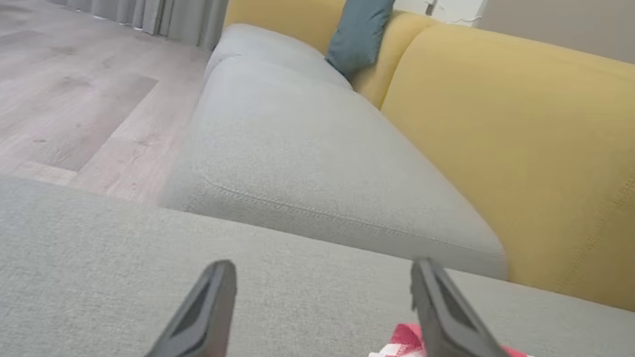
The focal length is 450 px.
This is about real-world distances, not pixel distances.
What's the as-the-crow-flies distance from the spot at <580, 126> to the spot at <607, 313>? No need to be exact. Spell it out. three hundred thirty-one millimetres
Is the distance from the camera to the spot at <17, 236> greater than the distance to the spot at <580, 126>? no
Is the spot at <553, 317> in excess of 1000 millimetres from the lens? no
Distance from camera to the spot at <607, 313>: does it exceed 300 millimetres? yes
What distance is there between the spot at <553, 317> and the spot at <276, 336>? No need to be exact. Spell it out. three hundred twenty-seven millimetres
